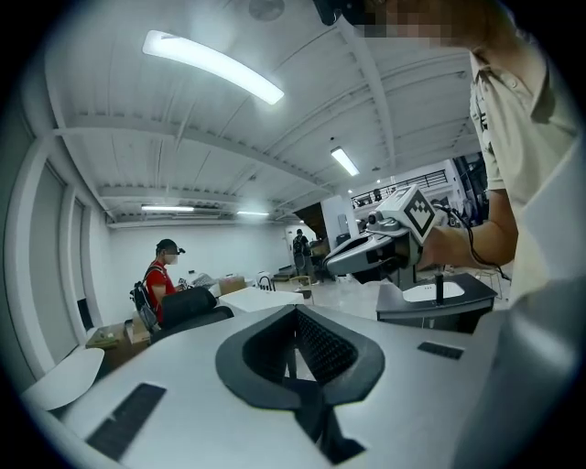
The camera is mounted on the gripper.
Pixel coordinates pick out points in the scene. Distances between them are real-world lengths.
The spot at (316, 200) and the spot at (385, 160) sit about 2.3 m from each other.
Of the two, the spot at (211, 196) and the spot at (302, 151), the one nearest the camera is the spot at (302, 151).
As for the spot at (316, 200) and the spot at (249, 125), the farther away is the spot at (316, 200).
The camera is separated from the spot at (222, 188) by 2.9 m.
distance from the spot at (361, 295) to the spot at (211, 196) is roughly 3.9 m
